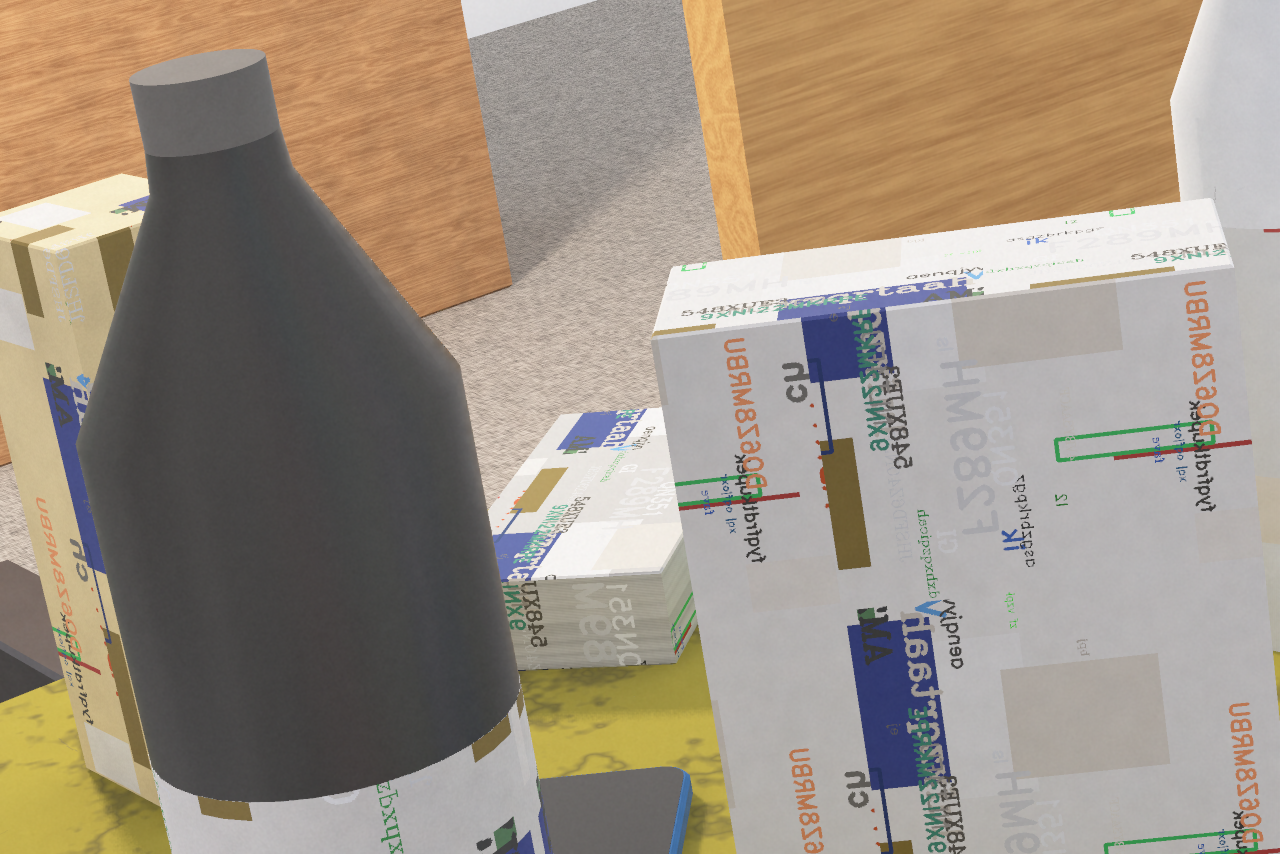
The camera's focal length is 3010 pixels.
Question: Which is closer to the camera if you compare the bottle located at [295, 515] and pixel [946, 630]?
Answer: Between the bottle located at [295, 515] and pixel [946, 630], the one closer to the camera is the bottle located at [295, 515].

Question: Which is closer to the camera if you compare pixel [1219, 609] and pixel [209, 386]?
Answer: Between pixel [1219, 609] and pixel [209, 386], the one closer to the camera is pixel [209, 386].

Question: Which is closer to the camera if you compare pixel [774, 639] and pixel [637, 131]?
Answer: Between pixel [774, 639] and pixel [637, 131], the one closer to the camera is pixel [774, 639].

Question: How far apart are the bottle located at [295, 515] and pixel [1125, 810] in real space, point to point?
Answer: The bottle located at [295, 515] and pixel [1125, 810] sit about 26.7 centimeters from each other.

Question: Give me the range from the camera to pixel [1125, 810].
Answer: The camera sees pixel [1125, 810] at a depth of 79.6 centimeters.

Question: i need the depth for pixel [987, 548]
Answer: Looking through the camera, pixel [987, 548] is about 77.5 centimeters away.

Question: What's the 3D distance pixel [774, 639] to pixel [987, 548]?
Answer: Pixel [774, 639] and pixel [987, 548] are 6.1 centimeters apart.

